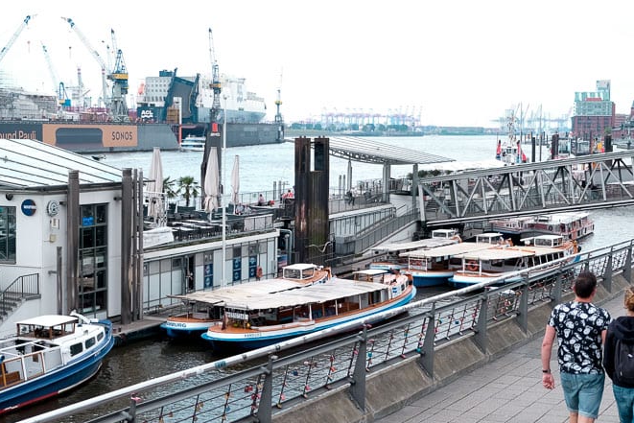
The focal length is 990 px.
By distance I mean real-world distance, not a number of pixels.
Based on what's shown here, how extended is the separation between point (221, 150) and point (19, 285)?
23.2 m

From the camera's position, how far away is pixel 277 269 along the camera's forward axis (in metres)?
46.5

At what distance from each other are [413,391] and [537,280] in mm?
5990

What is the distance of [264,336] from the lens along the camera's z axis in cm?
3372

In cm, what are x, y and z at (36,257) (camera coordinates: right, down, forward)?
(-914, 150, 3235)

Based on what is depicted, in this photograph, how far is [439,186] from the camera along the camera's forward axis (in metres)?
67.4

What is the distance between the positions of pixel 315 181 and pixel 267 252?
8.31 meters

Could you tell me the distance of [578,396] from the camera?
8.17 m

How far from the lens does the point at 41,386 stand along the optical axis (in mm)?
26810

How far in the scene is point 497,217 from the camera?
63433mm

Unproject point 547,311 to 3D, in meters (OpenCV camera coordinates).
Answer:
(3.84, 1.66, 16.63)

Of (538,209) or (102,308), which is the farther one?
(538,209)

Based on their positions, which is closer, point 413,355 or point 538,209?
point 413,355

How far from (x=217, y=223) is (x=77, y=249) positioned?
14.7 meters

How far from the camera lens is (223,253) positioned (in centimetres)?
3995

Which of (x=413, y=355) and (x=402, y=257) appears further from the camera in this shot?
(x=402, y=257)

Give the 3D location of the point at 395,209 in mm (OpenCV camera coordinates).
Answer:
(5088, -123, 64381)

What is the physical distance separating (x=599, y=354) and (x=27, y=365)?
21.4m

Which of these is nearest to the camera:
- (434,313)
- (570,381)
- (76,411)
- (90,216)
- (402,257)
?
(76,411)

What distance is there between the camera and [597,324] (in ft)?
26.1

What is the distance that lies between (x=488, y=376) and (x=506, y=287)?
2165 millimetres

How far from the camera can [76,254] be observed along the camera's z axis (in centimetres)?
3289

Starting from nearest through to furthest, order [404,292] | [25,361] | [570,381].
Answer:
1. [570,381]
2. [25,361]
3. [404,292]
